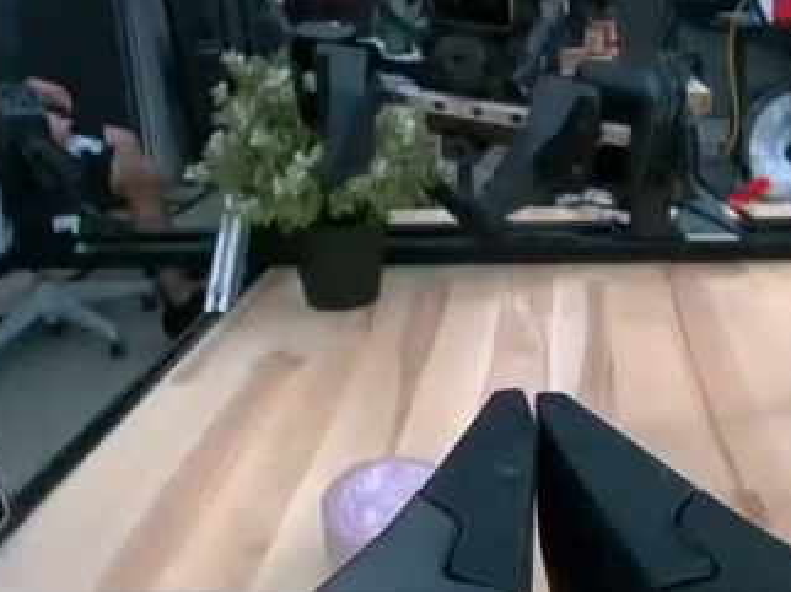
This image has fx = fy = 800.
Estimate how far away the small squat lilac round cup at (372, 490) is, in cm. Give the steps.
Actual span ≈ 4.9 cm
Edges: (325, 539), (403, 460)
Span in the image = √((403 - 325)² + (539 - 460)²) = 111 px
Distance from the camera = focal length · actual span / span in the image = 800 · 4.9 / 111 = 35.3 cm
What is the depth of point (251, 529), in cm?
40.7
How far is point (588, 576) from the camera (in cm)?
7.9
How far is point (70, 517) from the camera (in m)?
0.423
